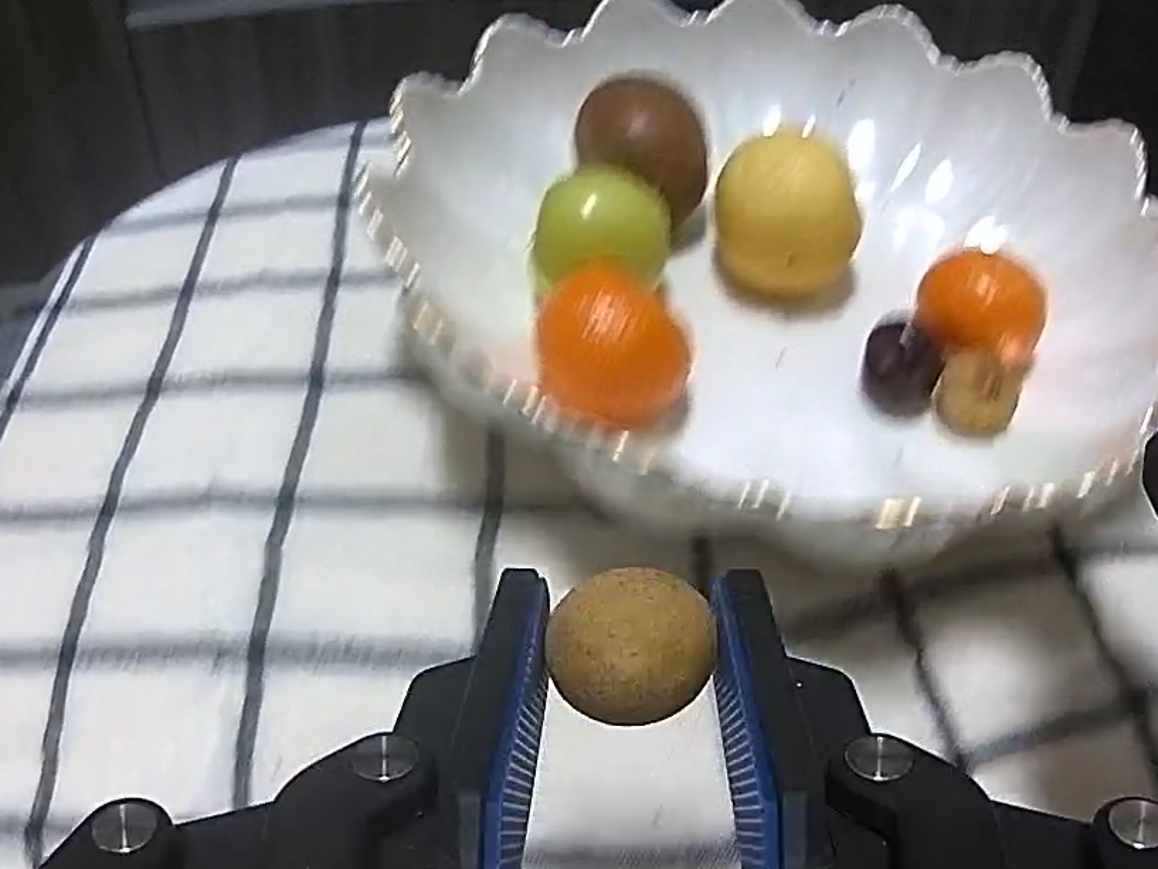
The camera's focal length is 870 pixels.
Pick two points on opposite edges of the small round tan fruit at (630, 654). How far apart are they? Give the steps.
True size ~ 2.1 cm
Edge pixels: (630, 569), (630, 725)
Apparent size = 725 - 569 = 156 px
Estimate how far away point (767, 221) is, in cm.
28.2
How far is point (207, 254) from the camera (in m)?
0.331
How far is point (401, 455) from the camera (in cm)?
26.3
